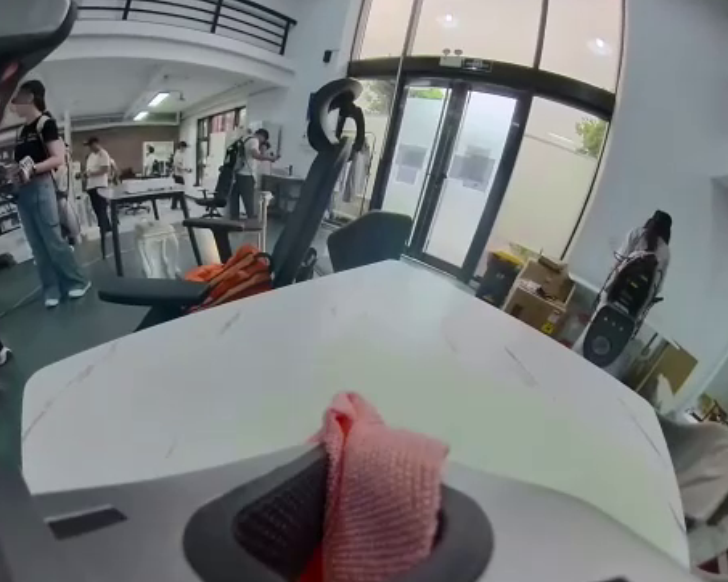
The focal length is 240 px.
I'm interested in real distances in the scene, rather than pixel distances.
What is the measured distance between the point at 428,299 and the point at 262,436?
37.8 centimetres

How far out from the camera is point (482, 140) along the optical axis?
8.751 ft

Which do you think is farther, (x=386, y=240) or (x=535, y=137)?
(x=535, y=137)

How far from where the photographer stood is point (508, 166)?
2579mm

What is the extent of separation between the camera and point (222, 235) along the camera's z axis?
896 millimetres

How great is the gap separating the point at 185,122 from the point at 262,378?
322.72 inches

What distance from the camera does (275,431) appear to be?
6.71 inches

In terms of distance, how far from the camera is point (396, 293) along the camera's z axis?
1.504 ft

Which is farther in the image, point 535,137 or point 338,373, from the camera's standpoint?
point 535,137

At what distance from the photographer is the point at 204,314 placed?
0.282 meters

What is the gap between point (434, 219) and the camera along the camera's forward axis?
328.4 centimetres

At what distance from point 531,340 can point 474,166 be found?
3.085 m

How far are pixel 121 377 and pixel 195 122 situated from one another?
806.1cm

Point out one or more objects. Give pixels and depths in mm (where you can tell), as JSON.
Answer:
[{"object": "cloth", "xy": [375, 516]}, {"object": "table", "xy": [306, 365], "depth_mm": 246}]

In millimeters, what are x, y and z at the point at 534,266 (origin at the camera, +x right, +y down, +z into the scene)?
(1686, -284, 2193)

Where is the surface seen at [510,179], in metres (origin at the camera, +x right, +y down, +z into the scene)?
(1.728, -1.352, 2.612)

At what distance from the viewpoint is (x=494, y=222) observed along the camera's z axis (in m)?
2.857

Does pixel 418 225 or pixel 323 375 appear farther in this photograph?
pixel 418 225
